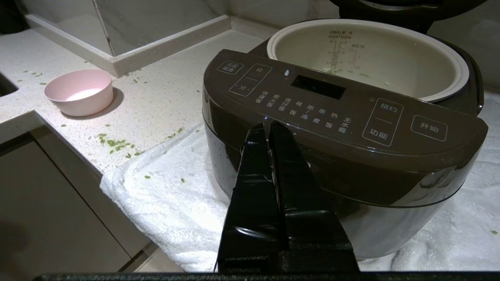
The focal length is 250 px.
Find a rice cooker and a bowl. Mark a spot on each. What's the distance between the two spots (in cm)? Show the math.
Rice cooker: pixel (370, 87), depth ≈ 20.1 cm
Bowl: pixel (79, 91), depth ≈ 54.7 cm
Difference in the image plane ≈ 47.7 cm
Depth difference = 54.7 − 20.1 = 34.6 cm
Distance = √(difference in the image plane² + depth difference²) = √(47.7² + 34.6²) = 58.9 cm
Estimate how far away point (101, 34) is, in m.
0.563
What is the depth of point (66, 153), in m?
0.606
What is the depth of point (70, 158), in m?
0.621
